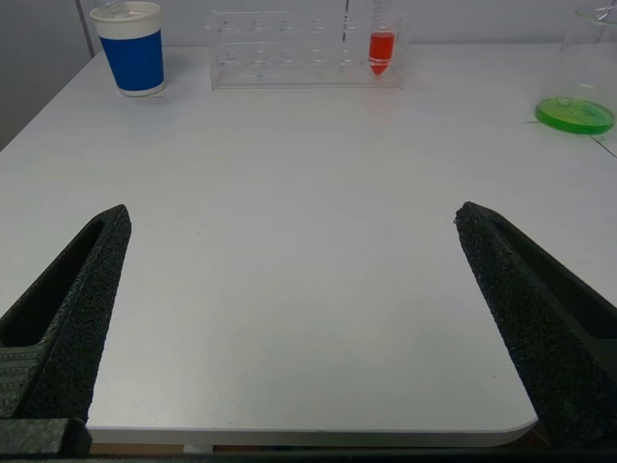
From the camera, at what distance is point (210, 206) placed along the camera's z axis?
33.3 centimetres

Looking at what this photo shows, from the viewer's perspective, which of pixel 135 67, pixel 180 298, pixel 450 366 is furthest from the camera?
pixel 135 67

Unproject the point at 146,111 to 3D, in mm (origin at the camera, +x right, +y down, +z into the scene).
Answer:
(-185, -137, 454)

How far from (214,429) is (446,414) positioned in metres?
0.117

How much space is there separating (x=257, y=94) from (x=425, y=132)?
0.652ft

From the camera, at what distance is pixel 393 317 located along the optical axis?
0.261 m

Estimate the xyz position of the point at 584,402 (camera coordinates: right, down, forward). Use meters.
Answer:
(0.047, 0.029, 0.077)

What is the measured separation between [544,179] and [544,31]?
429 mm

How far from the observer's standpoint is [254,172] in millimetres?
371

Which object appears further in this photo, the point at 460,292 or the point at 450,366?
the point at 460,292

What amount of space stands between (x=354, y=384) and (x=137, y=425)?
115 millimetres

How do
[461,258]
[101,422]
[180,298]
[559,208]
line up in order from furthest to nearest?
[559,208] → [461,258] → [180,298] → [101,422]

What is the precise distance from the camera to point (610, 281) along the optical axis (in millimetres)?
291

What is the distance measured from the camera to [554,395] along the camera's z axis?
0.276 feet

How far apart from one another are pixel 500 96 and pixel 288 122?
0.841 feet

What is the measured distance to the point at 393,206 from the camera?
1.119 ft

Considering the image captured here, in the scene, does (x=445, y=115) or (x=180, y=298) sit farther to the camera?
(x=445, y=115)

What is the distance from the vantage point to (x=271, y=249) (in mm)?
299

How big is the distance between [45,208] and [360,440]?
0.295 m

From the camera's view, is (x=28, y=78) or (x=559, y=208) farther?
(x=28, y=78)

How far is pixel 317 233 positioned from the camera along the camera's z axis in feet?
1.030

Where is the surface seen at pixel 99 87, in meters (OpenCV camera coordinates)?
(-0.264, -0.183, 0.497)

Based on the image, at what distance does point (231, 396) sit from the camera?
8.54 inches
